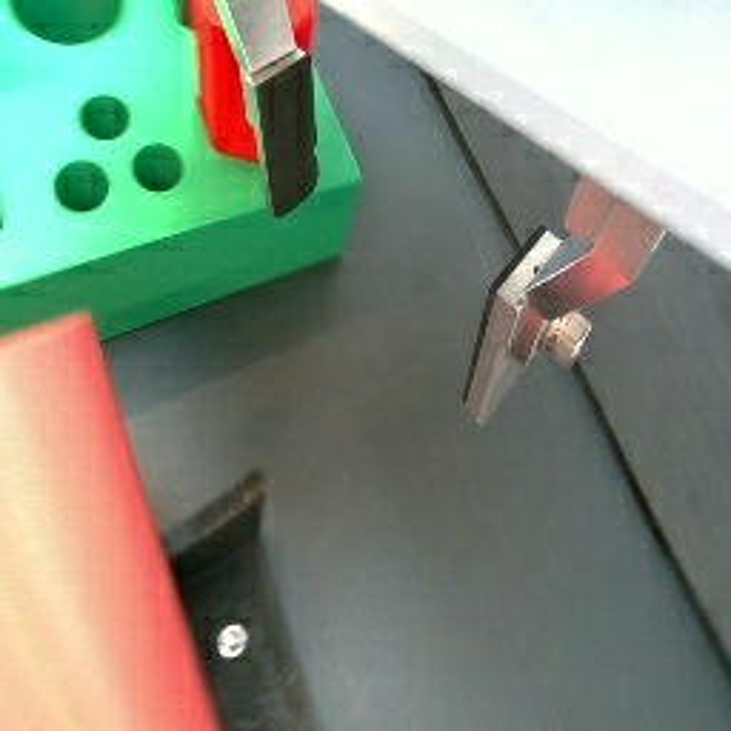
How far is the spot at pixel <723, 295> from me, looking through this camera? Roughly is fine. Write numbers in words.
Two hundred forty-two millimetres.

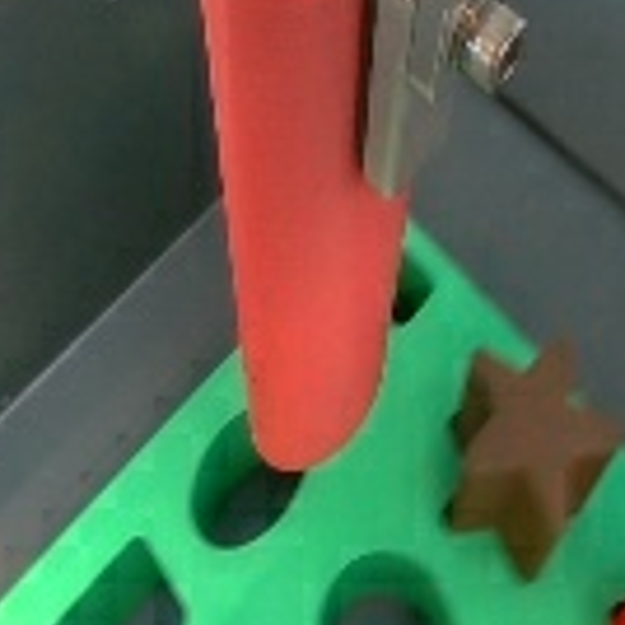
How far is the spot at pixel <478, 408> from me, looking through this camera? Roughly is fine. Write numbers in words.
Two hundred seventy-two millimetres.

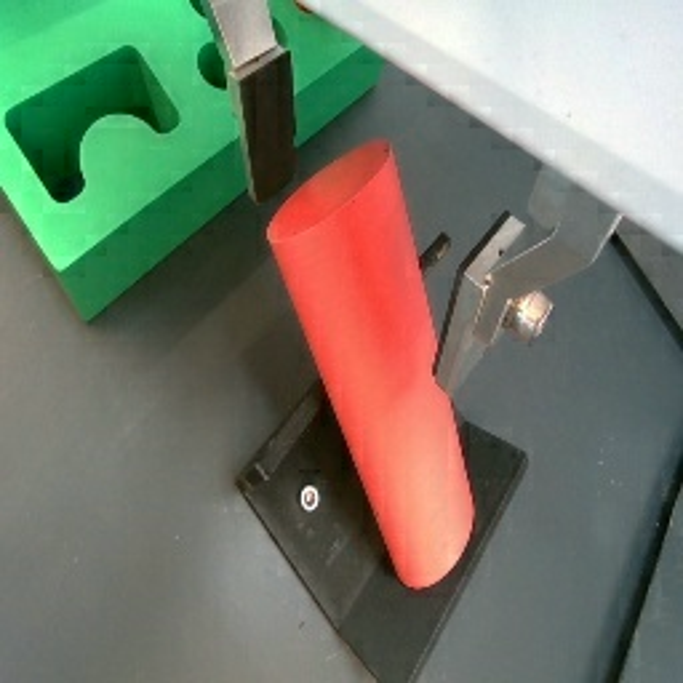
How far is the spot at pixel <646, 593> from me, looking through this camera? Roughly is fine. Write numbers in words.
Two hundred seventy-three millimetres.

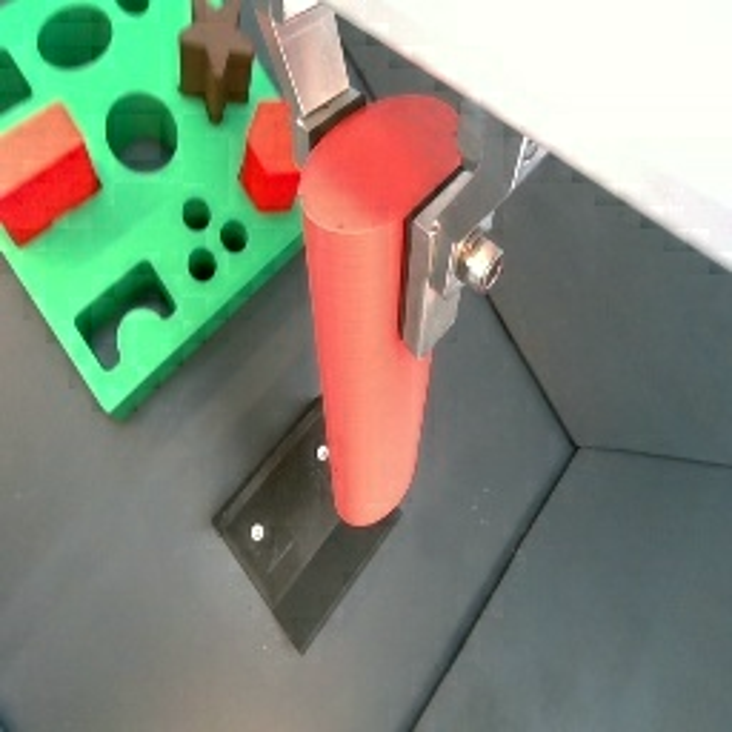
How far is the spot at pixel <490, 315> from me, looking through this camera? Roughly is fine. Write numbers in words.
Four hundred ninety-five millimetres.

